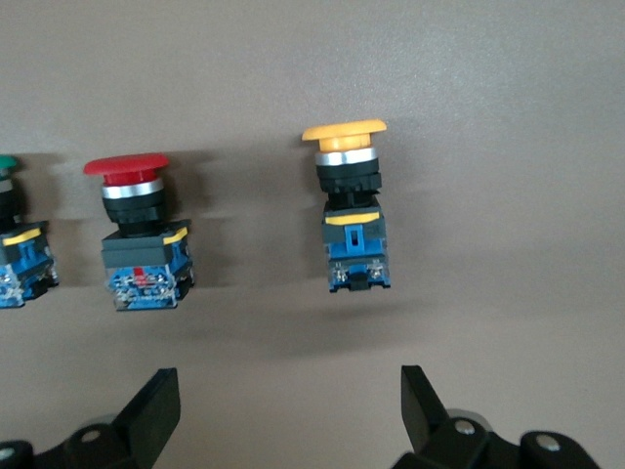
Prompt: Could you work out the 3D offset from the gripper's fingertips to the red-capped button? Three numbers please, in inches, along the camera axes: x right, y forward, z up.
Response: (-3.0, 0.4, 3.5)

